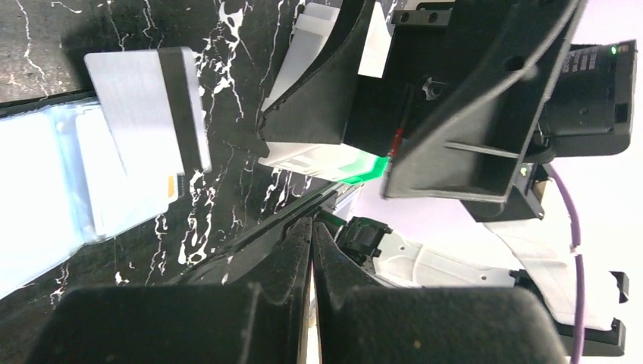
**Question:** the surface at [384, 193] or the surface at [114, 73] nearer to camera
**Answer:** the surface at [384, 193]

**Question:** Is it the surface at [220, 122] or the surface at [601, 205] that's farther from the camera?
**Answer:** the surface at [601, 205]

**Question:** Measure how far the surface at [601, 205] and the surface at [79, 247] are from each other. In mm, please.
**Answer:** 803 mm

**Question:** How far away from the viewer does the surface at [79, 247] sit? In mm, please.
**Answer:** 214 mm

